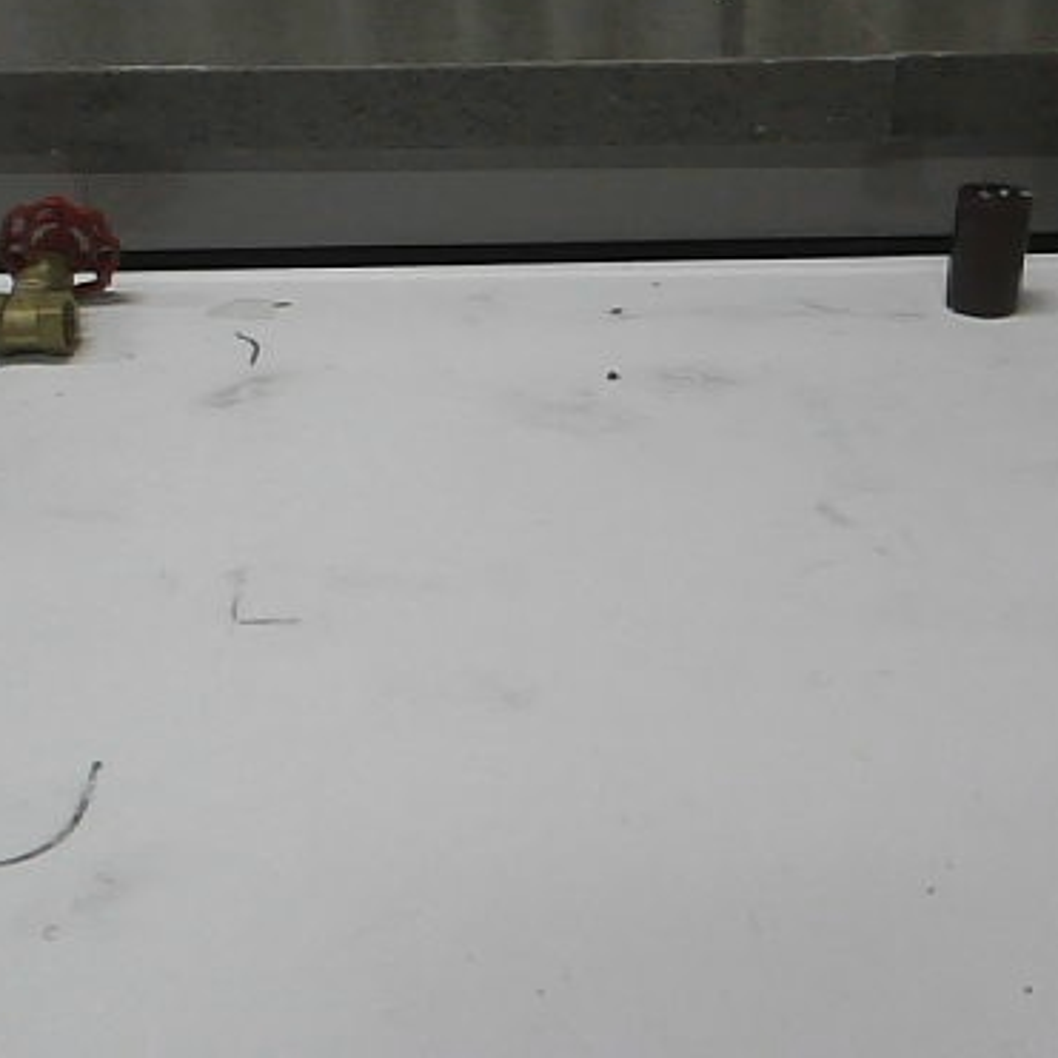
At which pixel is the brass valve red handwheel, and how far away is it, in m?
(61, 255), 0.602 m
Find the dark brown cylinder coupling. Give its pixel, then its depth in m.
(988, 255), 0.578 m
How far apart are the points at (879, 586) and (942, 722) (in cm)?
6.2
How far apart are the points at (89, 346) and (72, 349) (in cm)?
1.0
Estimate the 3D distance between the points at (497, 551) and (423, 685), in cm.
6.8
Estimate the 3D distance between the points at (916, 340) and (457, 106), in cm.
22.3
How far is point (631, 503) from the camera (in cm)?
46.2
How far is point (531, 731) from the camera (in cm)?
35.9
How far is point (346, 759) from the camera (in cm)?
35.1
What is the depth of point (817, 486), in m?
0.467
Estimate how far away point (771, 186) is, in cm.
65.6
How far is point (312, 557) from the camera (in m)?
0.436
